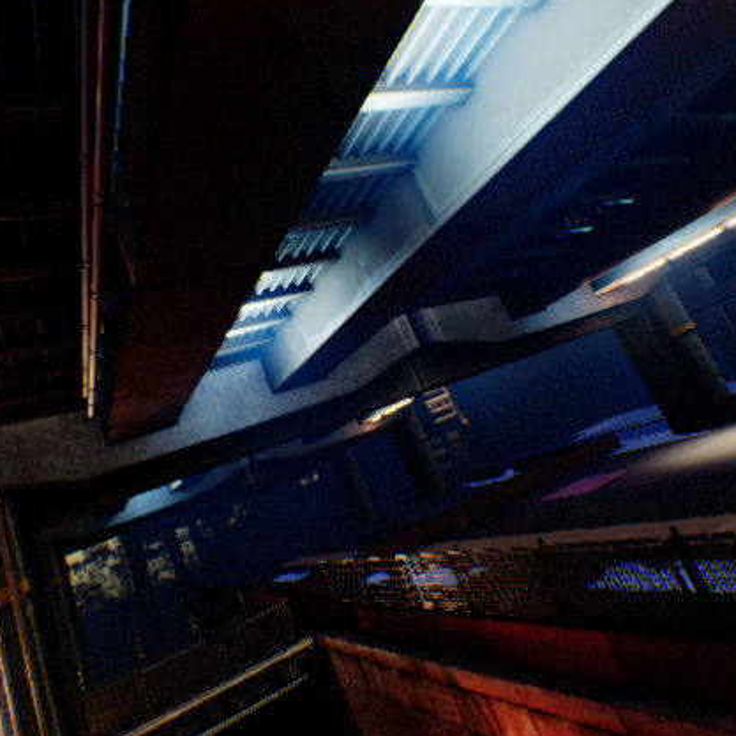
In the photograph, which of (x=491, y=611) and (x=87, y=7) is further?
(x=491, y=611)

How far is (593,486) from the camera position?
26124 millimetres

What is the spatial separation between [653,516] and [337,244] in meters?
12.5

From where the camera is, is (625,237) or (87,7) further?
(625,237)

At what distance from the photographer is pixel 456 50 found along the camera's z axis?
315 inches

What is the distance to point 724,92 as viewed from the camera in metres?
14.4

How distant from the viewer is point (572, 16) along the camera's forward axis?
7044 millimetres

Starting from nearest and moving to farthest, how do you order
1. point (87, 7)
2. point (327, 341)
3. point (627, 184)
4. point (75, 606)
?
point (87, 7) < point (327, 341) < point (627, 184) < point (75, 606)

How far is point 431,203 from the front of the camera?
10050 mm

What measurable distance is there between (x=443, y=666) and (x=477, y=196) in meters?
9.65

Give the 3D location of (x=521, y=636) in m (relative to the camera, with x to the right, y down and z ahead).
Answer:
(2.63, 4.68, 10.91)

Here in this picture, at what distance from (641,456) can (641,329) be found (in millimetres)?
6574

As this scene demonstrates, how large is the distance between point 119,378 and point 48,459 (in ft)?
21.3

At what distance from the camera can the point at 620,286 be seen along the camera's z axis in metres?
28.4

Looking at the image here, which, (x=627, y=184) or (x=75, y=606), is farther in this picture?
(x=75, y=606)

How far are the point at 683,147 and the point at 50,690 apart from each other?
22.6m

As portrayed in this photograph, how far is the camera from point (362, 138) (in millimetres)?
9195

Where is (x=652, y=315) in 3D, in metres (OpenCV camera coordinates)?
(14.23, -2.92, 30.62)

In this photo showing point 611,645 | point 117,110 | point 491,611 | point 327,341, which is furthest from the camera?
point 327,341

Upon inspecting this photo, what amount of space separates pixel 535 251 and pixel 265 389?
1108cm

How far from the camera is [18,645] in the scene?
1430 cm

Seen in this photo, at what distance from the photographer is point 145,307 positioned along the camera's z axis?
8064 mm

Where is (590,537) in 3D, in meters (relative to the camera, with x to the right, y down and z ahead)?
(6.48, 4.92, 18.33)
